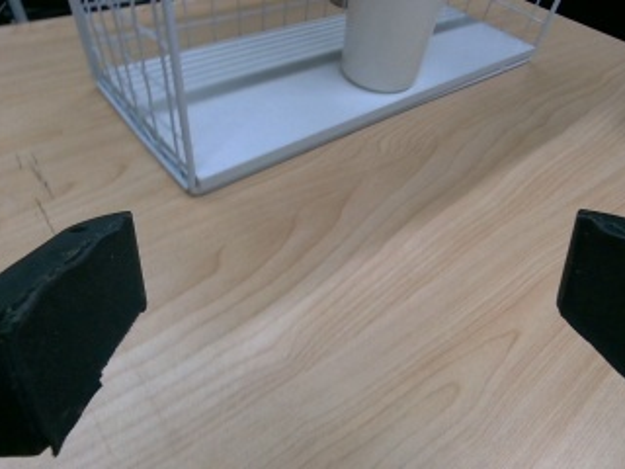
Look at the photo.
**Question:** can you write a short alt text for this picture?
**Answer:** a robot gripper's dark fingers reach over a table with a wire-sided rack holding a pale container.

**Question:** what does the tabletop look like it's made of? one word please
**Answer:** wood

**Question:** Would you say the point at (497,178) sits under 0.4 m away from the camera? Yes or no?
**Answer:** yes

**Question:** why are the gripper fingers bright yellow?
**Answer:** they're not yellow, the gripper fingers are black or very dark.

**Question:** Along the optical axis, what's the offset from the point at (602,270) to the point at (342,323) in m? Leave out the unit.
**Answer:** 0.141

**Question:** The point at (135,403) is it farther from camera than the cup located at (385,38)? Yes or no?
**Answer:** no

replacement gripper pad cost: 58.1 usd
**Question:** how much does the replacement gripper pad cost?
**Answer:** the replacement gripper pad costs 58.1 usd.

